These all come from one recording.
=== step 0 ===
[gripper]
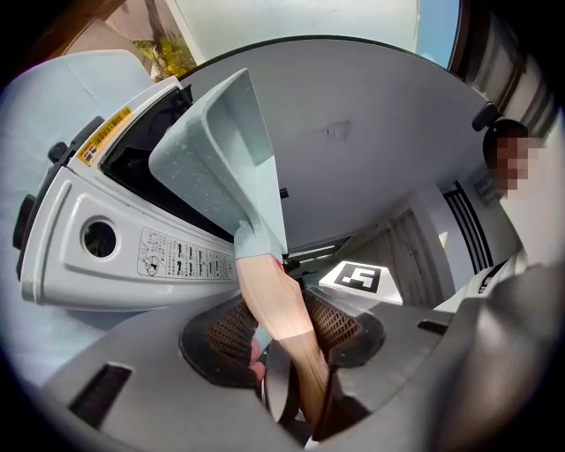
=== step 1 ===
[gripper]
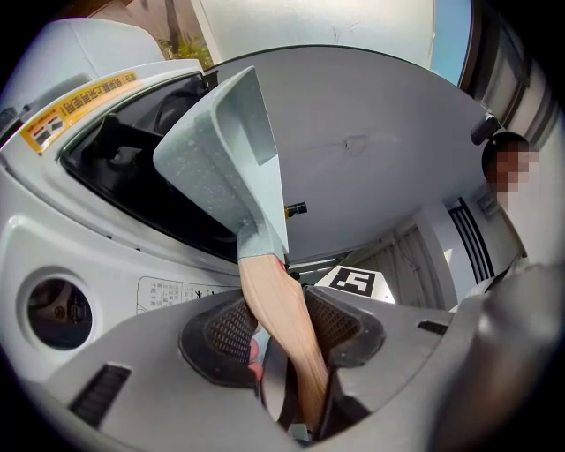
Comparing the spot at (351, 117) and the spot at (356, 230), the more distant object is the spot at (356, 230).
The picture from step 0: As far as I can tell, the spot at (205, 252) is 14.6cm from the camera.
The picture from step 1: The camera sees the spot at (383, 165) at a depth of 61.1cm.
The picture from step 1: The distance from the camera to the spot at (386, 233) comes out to 175.5cm.
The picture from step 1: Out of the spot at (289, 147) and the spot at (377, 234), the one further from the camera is the spot at (377, 234).
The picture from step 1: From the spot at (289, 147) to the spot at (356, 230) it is 127.4cm.
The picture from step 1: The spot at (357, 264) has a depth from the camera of 355.3cm.
